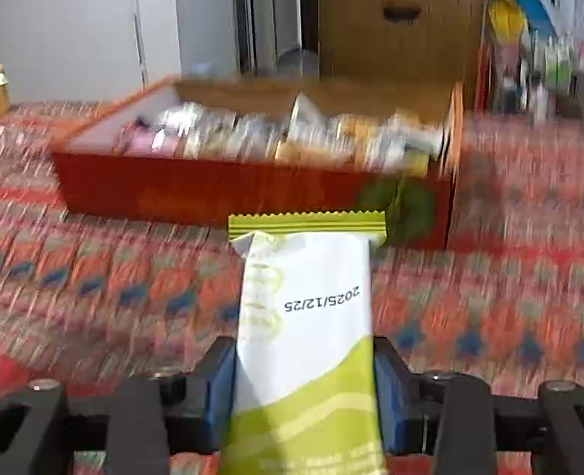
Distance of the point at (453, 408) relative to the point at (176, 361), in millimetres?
About 241 mm.
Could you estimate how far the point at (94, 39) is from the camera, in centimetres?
Around 295.8 cm.
